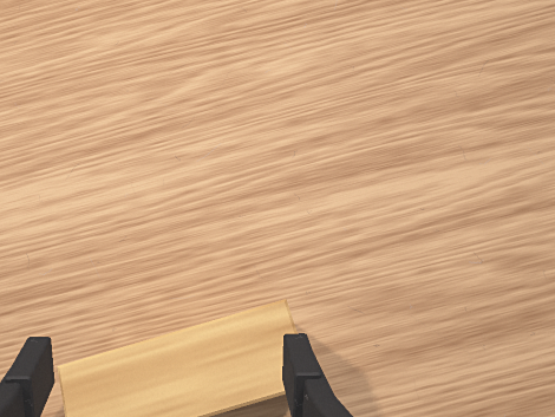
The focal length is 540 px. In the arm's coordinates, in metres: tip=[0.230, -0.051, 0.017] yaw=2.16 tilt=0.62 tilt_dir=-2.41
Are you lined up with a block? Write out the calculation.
Block: pixel (175, 378)
Spot straight below the gripper: (193, 365)
Gap right in the picture ~ -0.007 m
Gap up in the picture ~ -0.005 m
Picture right, in the arm's axes = (cos(yaw), sin(yaw)) = (cos(2.16), sin(2.16)) = (-0.556, 0.831)
Picture up, in the arm's axes = (-sin(yaw), cos(yaw)) = (-0.831, -0.556)
Move = gap right * picture right + gap up * picture up = -0.007 * (-0.556, 0.831) + (-0.005) * (-0.831, -0.556) = (0.008, -0.003) m
New position = tip + move = (0.230, -0.051) + (0.008, -0.003) = (0.238, -0.054) m
Length of the move = sqrt(0.008**2 + (-0.003)**2) = 0.009 m
Lined up (within 0.02 m)? 0.009 < 0.02, so yes
